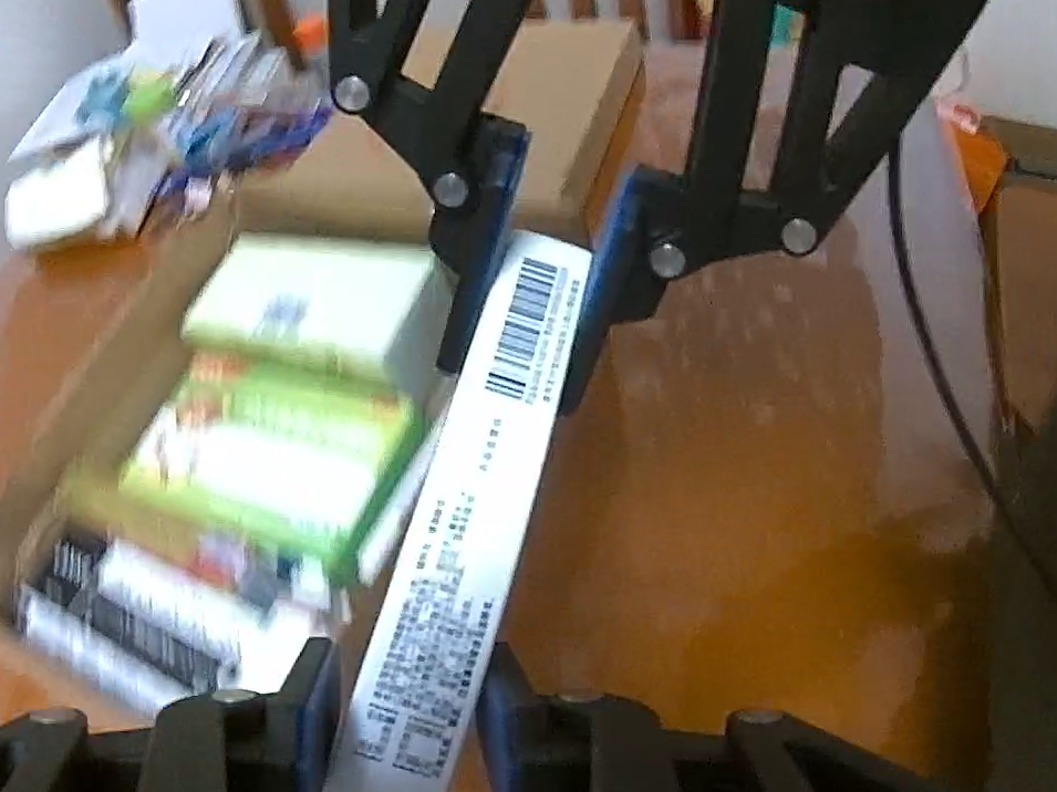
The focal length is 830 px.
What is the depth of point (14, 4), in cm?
121.7
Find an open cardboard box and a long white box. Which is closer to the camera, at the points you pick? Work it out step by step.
Open cardboard box: at (55, 427), depth ≈ 40.4 cm
Long white box: at (465, 516), depth ≈ 14.9 cm
Comparison: 14.9 < 40.4
Answer: long white box
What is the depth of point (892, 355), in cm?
38.6
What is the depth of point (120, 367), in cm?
43.1
